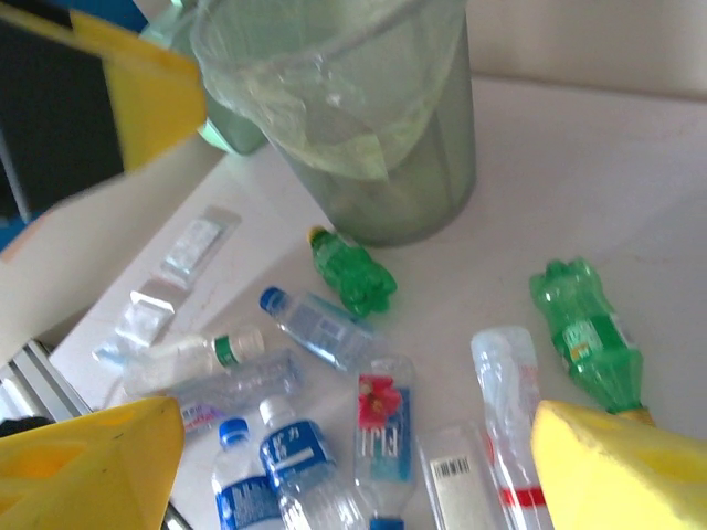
dist the flower-labelled bottle near (x=383, y=425) to the spot at pixel (x=182, y=264): 422 mm
true distance the spot at pixel (x=122, y=133) to the spot at pixel (x=75, y=213): 654 mm
sensor-to-flower-labelled bottle near (x=383, y=425) distance: 386 mm
the spot at pixel (x=122, y=133) distance to camera: 136 mm
distance from camera to the spot at pixel (x=182, y=264): 661 mm
camera depth of the spot at pixel (x=388, y=304): 487 mm
closer to camera (the spot at pixel (x=476, y=186) vs the spot at pixel (x=625, y=446)): the spot at pixel (x=625, y=446)
camera depth of the spot at pixel (x=75, y=213): 679 mm
